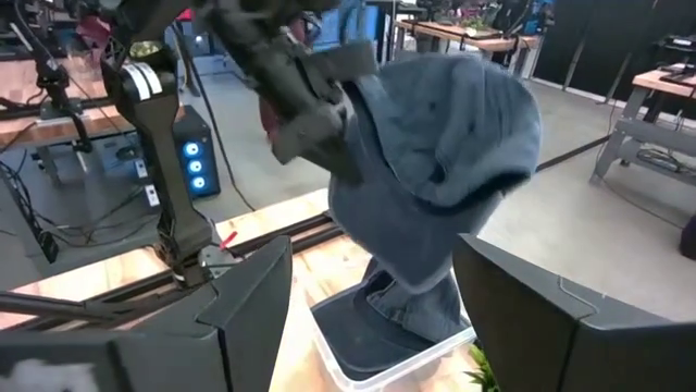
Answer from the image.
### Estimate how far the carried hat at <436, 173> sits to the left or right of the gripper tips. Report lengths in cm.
right: 6.9

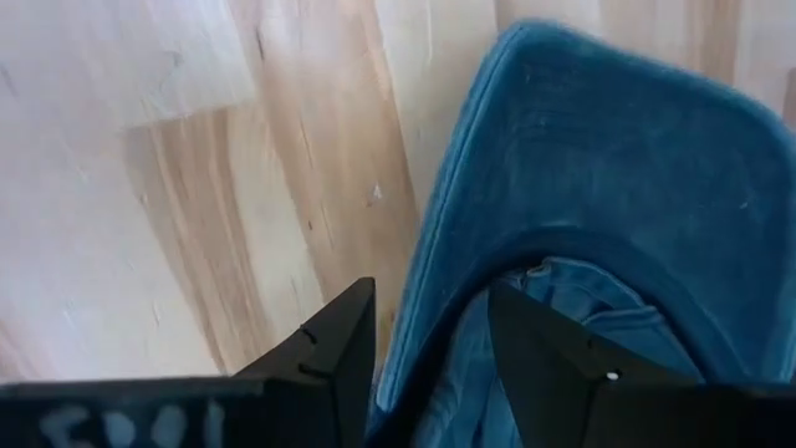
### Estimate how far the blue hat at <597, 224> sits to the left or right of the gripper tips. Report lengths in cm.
right: 7.5

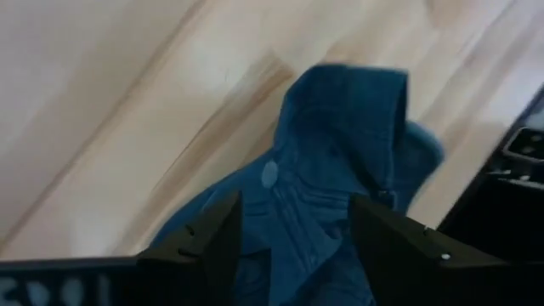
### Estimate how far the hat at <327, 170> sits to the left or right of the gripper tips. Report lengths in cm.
right: 2.9

